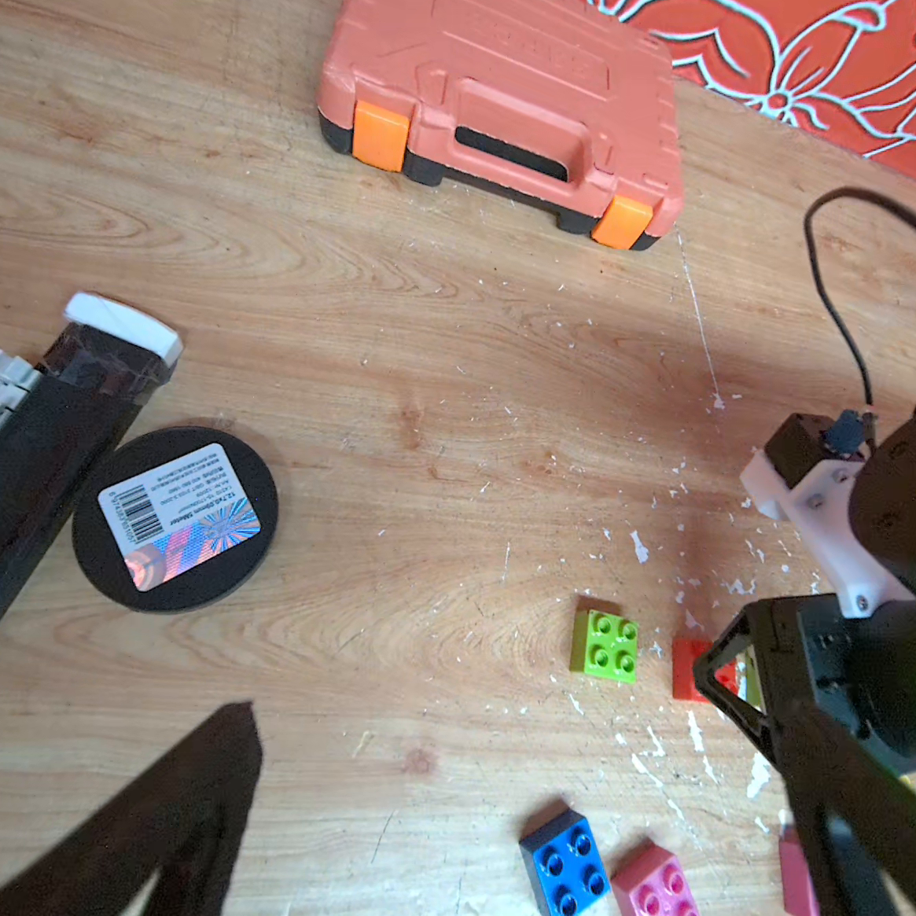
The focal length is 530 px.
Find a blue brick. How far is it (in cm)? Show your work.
Pixel: (561, 855)
Edge pixels: (530, 875), (599, 854)
Span in the image = sqrt((599 - 530)^2 + (875 - 854)^2) = 72 px
True span ≈ 3.5 cm
Distance = focal length * true span / span in the image = 530 * 3.5 / 72 = 25.8 cm
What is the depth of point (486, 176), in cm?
37.5
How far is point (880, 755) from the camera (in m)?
0.210
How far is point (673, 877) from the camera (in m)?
0.259
